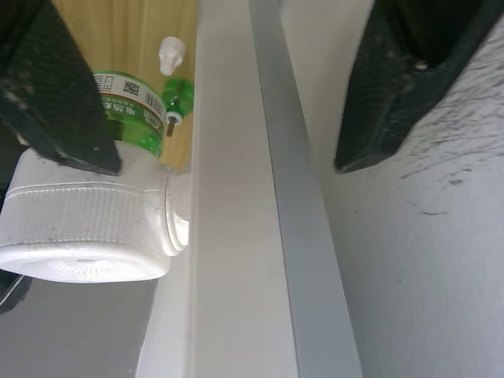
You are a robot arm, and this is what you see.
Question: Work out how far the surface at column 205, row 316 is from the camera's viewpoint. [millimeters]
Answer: 68

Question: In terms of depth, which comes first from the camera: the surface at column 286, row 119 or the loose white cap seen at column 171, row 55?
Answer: surface at column 286, row 119

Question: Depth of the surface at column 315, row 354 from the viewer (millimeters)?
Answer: 64

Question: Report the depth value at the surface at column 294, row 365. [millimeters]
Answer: 61

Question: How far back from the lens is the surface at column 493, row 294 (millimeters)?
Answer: 75

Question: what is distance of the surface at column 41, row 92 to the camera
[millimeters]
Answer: 63

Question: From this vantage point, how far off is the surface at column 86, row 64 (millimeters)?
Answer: 79

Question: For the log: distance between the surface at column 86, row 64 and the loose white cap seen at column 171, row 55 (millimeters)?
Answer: 200

